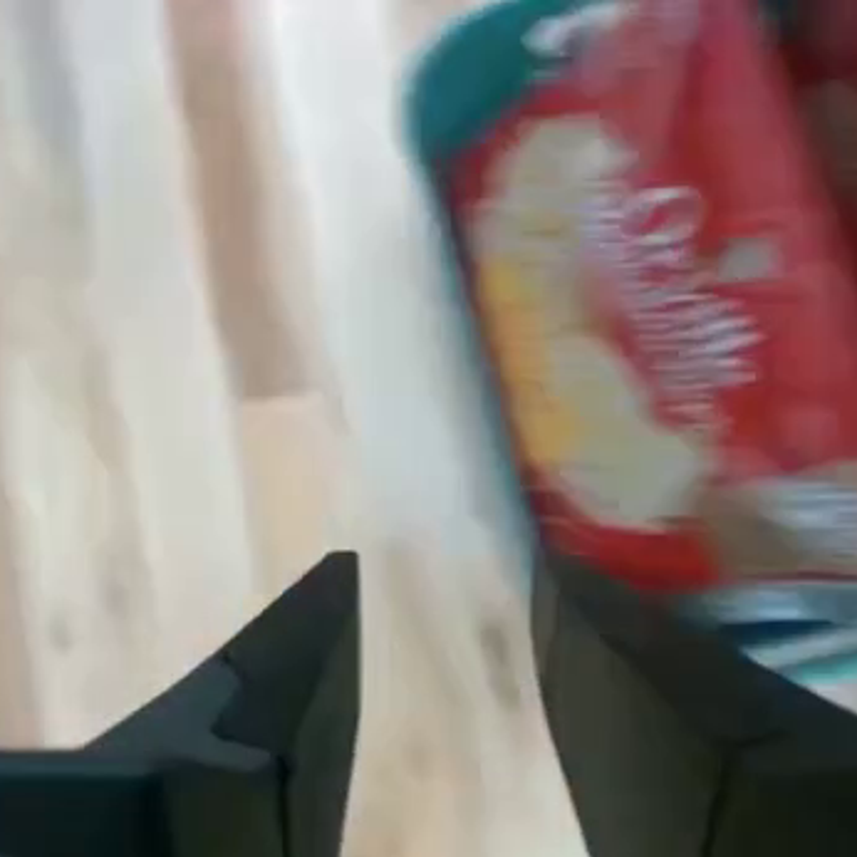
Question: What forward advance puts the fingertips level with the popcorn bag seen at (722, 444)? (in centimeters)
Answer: About 10.0 centimeters, forward only.

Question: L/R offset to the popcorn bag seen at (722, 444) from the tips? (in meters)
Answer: Estimate: 0.080 meters right.

